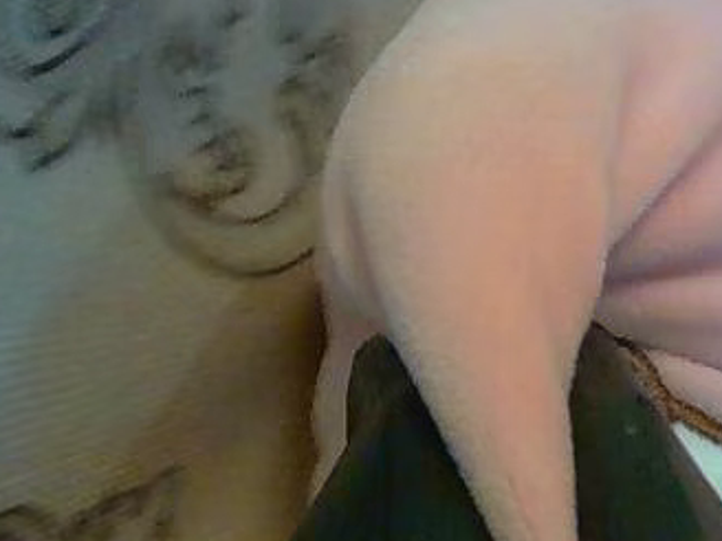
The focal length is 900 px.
Seen from the camera, the point at column 639, row 366 lies at a depth of 92 millimeters.
In this photo, of the point at column 716, row 221 and the point at column 580, row 377, the more distant one is the point at column 716, row 221.
Between the point at column 575, row 40 and the point at column 685, row 495, the object deeper in the scene is the point at column 575, row 40.
Measured from the camera, the point at column 632, row 29 is 87 millimeters away.
From the point at column 604, row 223 to the point at column 716, row 221 it is 18 millimeters.
